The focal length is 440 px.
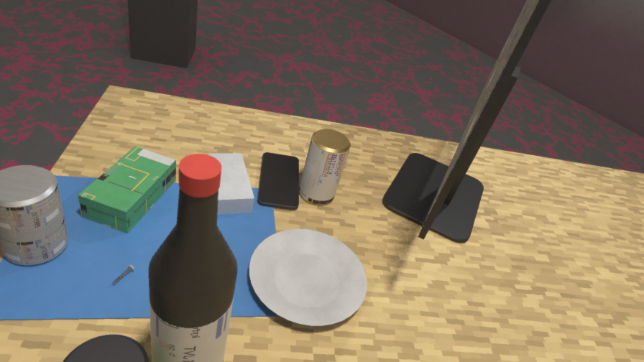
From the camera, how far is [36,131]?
1756 millimetres

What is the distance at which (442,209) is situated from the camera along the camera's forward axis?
825 millimetres

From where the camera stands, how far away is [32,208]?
1.656 ft

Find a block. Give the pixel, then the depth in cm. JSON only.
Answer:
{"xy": [233, 185], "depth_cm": 71.2}

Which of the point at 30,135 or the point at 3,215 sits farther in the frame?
the point at 30,135

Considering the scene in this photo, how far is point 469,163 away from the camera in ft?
2.550

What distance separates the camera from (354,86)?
106.95 inches

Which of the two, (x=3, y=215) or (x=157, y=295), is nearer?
(x=157, y=295)

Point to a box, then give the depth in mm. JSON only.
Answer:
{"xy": [128, 189], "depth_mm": 637}

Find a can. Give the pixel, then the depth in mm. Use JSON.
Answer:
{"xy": [323, 166], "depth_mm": 714}

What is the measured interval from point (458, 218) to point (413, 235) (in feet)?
0.356

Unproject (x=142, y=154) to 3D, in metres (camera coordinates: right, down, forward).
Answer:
(-0.287, -0.043, 0.703)

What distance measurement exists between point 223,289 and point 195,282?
27mm

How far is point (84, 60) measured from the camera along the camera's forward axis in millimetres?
2251

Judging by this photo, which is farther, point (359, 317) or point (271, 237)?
point (271, 237)

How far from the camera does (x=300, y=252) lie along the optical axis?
26.35 inches

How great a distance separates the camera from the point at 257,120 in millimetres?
940

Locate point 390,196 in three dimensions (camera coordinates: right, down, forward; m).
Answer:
(0.128, 0.029, 0.821)

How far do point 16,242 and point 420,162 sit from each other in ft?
2.349

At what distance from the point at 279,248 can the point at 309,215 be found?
0.353 feet

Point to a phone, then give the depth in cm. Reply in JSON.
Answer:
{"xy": [279, 182], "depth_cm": 78.1}
